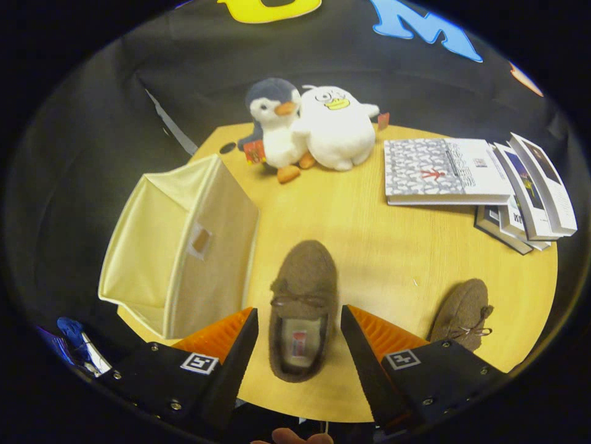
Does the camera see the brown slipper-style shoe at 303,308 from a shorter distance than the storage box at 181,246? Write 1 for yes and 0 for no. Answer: 0
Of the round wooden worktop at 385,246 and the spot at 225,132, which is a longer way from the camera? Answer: The spot at 225,132 is the farther one.
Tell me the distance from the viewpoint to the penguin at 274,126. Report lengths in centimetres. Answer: Estimated at 33.8 cm.
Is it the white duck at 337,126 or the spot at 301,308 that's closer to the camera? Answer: Pretty sure it's the spot at 301,308.
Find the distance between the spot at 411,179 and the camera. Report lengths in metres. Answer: Around 0.316 m.
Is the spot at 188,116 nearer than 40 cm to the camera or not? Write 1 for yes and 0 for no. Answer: 0
